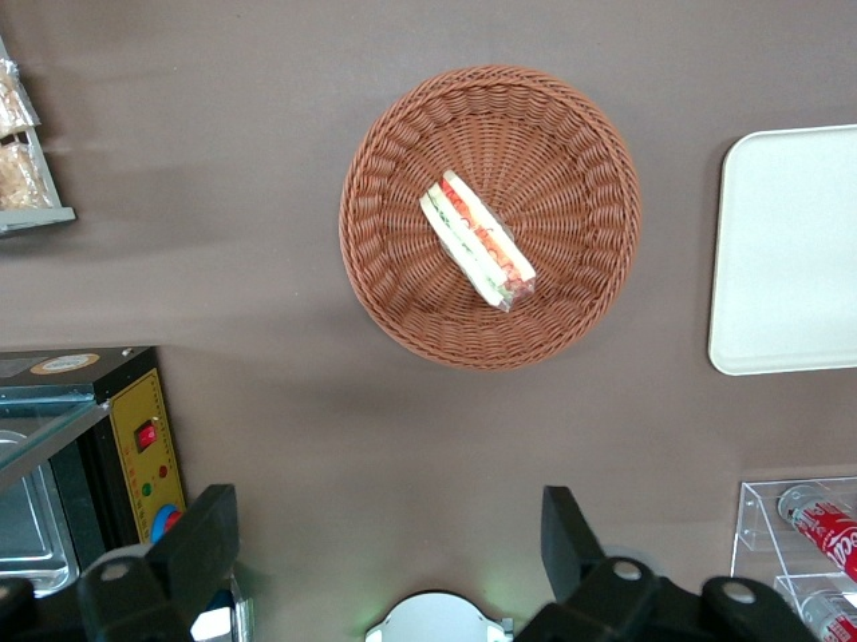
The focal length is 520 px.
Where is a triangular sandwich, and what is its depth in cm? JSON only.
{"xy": [478, 241], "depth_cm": 47.4}
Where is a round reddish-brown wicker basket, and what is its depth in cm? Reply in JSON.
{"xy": [403, 296], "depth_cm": 56.4}
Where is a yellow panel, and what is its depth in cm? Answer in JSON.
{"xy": [141, 448], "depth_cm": 56.0}
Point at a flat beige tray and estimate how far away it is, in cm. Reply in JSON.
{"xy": [790, 256], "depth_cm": 56.7}
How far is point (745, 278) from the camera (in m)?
0.57
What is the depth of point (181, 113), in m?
0.53
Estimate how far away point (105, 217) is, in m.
0.56
